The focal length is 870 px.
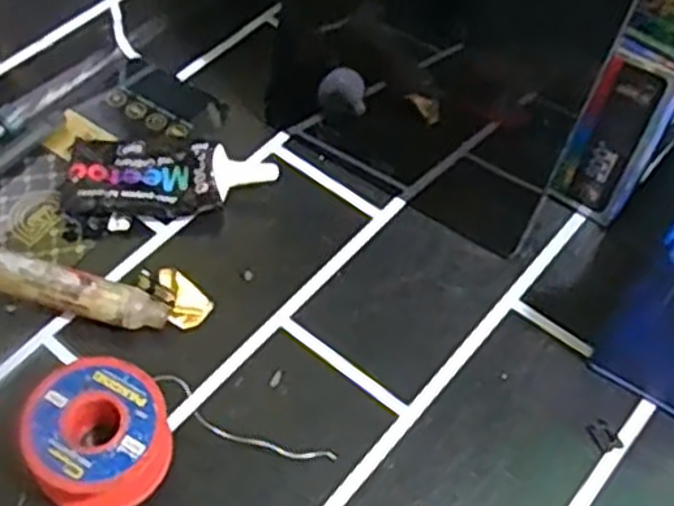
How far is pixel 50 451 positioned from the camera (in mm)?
314

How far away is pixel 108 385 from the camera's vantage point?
0.333 metres

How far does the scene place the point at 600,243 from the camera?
1.395ft

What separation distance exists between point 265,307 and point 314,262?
0.033 meters

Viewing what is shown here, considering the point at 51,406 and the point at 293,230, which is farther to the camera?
the point at 293,230

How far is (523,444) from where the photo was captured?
362mm

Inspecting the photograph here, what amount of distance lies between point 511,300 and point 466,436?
0.072 m

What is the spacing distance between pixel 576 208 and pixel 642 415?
10.8 cm

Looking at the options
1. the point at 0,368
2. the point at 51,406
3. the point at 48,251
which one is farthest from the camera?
the point at 48,251

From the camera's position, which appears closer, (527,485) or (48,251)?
(527,485)

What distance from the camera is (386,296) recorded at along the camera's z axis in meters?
0.398

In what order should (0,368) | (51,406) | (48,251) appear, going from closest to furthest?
1. (51,406)
2. (0,368)
3. (48,251)

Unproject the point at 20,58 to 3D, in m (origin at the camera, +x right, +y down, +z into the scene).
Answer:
(-0.158, -0.098, 0.424)

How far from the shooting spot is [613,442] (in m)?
0.365

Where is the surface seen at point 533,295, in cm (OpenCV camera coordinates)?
(8.9, 1.9, 40.7)

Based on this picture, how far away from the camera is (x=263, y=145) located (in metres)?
0.446

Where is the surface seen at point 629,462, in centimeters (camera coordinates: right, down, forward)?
(11.5, 8.3, 36.1)

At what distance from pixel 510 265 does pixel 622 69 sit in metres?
0.098

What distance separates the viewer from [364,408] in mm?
364

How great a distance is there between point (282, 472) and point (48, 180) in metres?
0.190

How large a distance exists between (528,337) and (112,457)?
187mm

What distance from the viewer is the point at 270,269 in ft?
1.319

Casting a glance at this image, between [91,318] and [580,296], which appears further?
[580,296]
